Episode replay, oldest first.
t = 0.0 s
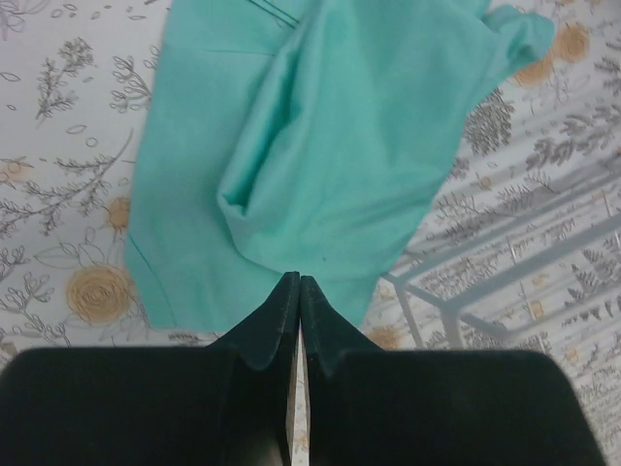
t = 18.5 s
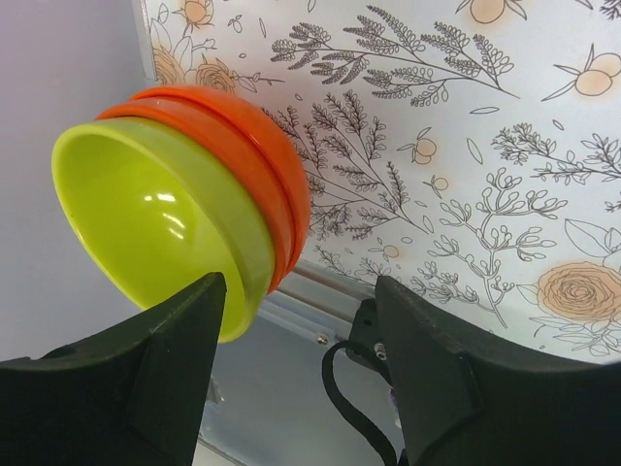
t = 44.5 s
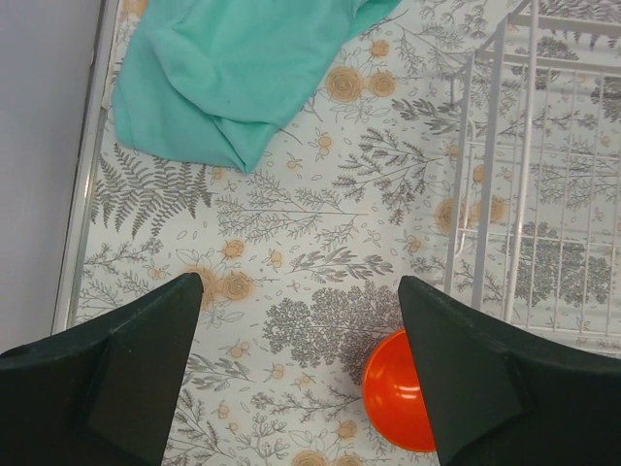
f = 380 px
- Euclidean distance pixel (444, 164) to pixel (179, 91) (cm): 28.1
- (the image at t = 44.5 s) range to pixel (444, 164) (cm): 40.5
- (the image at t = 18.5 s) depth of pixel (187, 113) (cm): 14.5
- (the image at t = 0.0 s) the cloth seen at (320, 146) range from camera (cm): 24.4
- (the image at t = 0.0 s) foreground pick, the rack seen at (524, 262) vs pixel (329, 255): pixel (329, 255)
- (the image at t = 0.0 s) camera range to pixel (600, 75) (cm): 30.5
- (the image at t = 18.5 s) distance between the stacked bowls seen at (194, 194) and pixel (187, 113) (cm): 3.8
